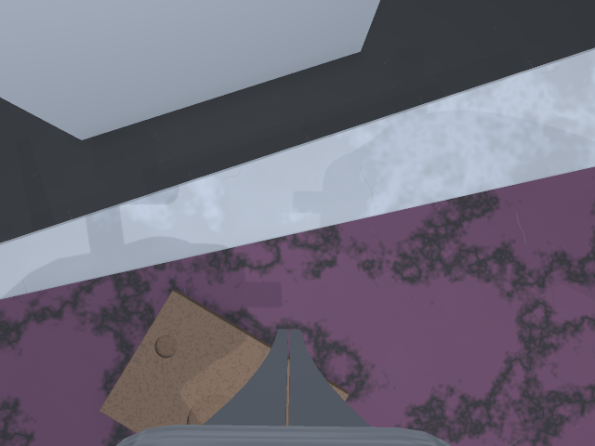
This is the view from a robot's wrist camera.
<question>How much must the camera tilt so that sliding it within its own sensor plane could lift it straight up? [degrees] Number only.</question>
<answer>86</answer>
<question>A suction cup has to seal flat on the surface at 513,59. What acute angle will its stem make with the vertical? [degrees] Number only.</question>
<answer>0</answer>
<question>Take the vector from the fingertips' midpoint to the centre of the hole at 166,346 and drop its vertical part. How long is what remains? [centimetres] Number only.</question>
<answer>9</answer>
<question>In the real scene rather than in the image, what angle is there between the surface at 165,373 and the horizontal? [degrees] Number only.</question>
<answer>0</answer>
